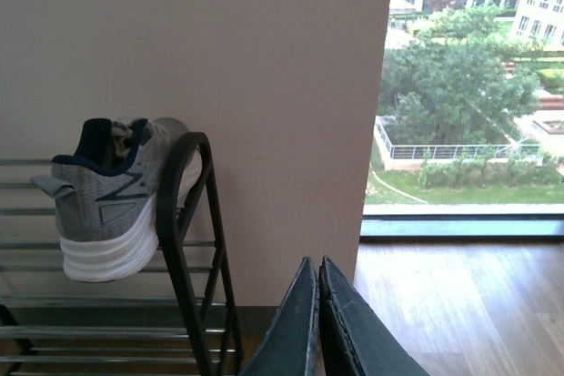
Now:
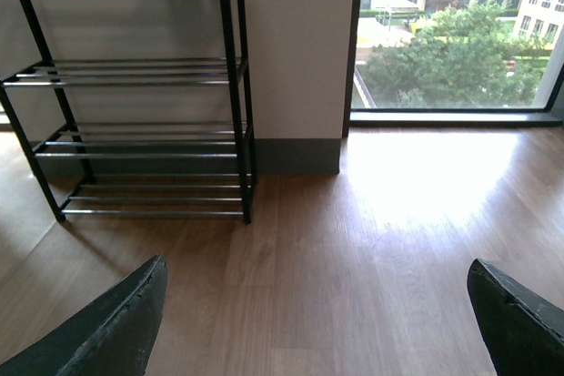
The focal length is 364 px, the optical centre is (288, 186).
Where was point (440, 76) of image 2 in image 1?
[439, 81]
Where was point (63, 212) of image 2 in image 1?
hidden
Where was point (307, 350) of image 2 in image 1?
hidden
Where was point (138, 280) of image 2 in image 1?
on the gripper
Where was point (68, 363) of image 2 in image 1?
on the gripper
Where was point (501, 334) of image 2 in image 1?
on the gripper
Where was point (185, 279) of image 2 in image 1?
hidden
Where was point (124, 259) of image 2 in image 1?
hidden
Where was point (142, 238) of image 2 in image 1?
hidden
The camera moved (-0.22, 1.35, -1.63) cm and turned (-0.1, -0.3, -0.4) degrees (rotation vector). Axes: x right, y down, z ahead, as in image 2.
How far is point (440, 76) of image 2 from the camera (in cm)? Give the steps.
Match in image 1: (439, 81)
Lens distortion: small
Corrected for the turn = (439, 81) rotated by (0.1, 0.3, 0.4) degrees = (442, 81)
Disparity in y = 81 - 76 = 5 px, too small to triangulate
Depth by eye ≈ 135.1 cm
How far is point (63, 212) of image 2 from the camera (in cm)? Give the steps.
Match in image 1: hidden, so can't triangulate
Depth by eye ≈ 92.7 cm
